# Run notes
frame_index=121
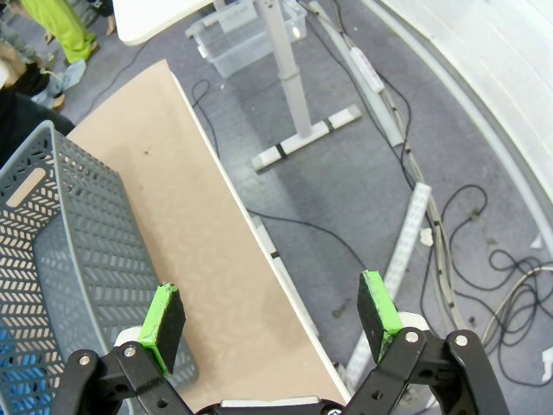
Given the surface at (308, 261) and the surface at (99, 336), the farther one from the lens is the surface at (308, 261).
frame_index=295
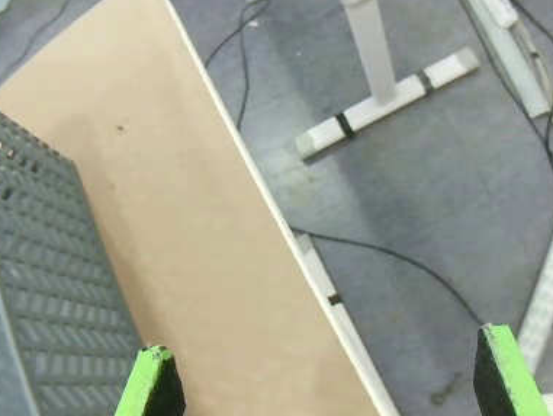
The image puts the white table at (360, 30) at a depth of 94.7 cm.
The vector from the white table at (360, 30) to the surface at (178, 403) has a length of 92.1 cm.
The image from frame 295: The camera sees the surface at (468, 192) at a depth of 116.3 cm.
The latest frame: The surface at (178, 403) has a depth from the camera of 13.0 cm.
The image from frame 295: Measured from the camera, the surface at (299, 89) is 137.1 cm away.
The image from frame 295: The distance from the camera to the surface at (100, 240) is 35.3 cm.
